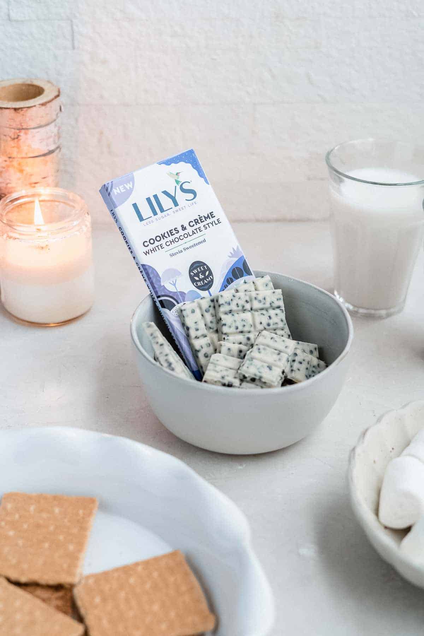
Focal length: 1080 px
Estimate the distance between the camera and the blue and white packaging. Use metres.
0.865

Measure how much further back pixel (94, 359) is relative to the gray ceramic bowl at (253, 406). Use metres.
0.173

In this picture, how far from the camera is the graham cracker at (53, 596) (metres)?
0.686

Compute the depth of pixel (179, 206) in camera coordinates. Use metres.
0.868

Kindly provide the distance between the blue and white packaging at (176, 237) and the graham cracker at (53, 596). Use metres.
0.308

distance camera pixel (38, 242)
Use metres.
0.933

What's the distance from my viewpoint to pixel (70, 178) (metres)?
1.122

